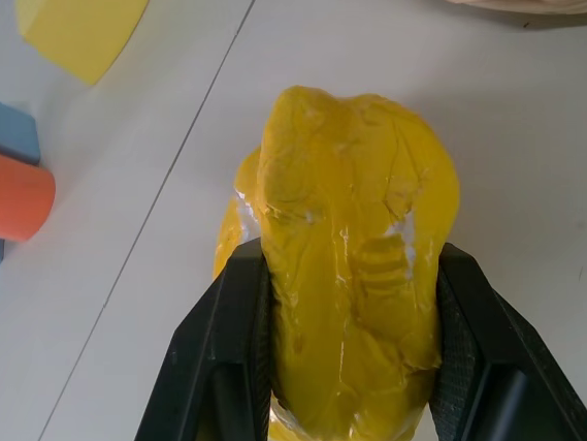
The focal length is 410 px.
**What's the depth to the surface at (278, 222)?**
75 millimeters.

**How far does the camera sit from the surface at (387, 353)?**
70 millimeters.

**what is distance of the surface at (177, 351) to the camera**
64 millimeters.

